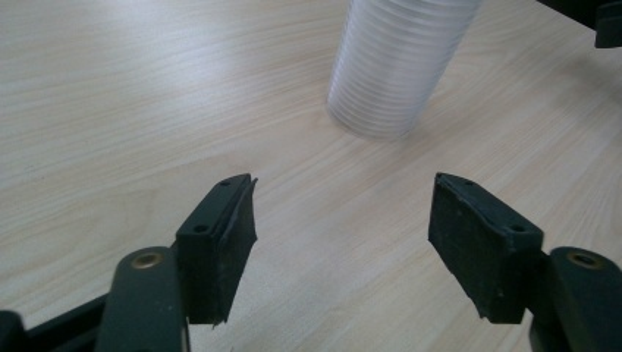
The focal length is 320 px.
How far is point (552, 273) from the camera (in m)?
0.06
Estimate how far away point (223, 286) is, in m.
0.07
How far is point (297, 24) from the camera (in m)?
0.30
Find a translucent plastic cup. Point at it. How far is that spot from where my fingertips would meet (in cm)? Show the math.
Where the fingertips would meet: at (338, 197), depth ≈ 11.4 cm
Translucent plastic cup: at (402, 33), depth ≈ 16.8 cm
Ahead = object depth - fingertip depth = 16.8 - 11.4 = 5.4 cm
Right of the fingertips ≈ 3.9 cm
Down from the fingertips ≈ -8.3 cm
Distance = √(ahead² + right² + down²) = √(5.4² + 3.9² + (-8.3)²) = 10.6 cm
